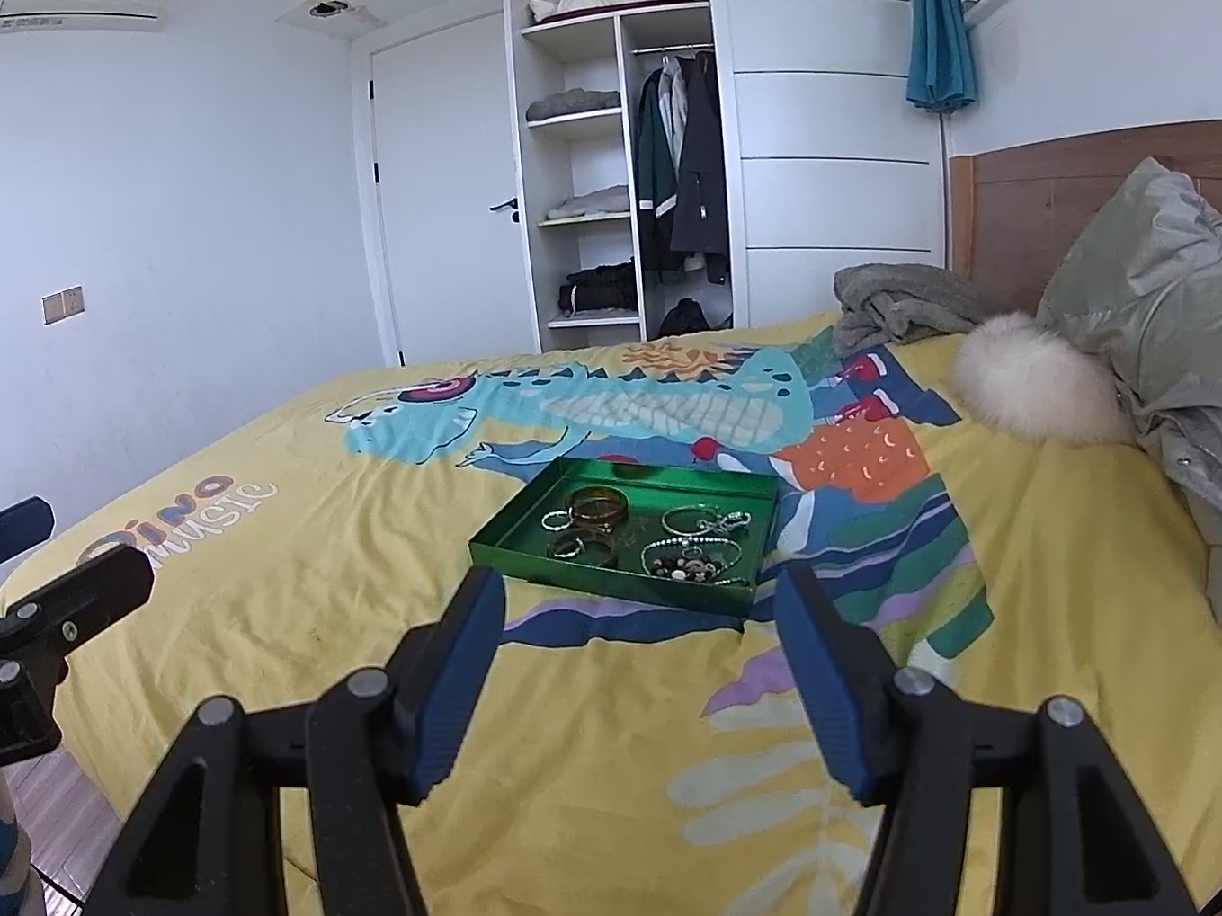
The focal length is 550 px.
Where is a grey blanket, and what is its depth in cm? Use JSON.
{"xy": [890, 301], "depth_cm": 94.5}
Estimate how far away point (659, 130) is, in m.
1.739
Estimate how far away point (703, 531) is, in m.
0.607
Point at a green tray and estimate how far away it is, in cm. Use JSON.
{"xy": [750, 496], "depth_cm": 66.5}
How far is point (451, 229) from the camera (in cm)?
245.9
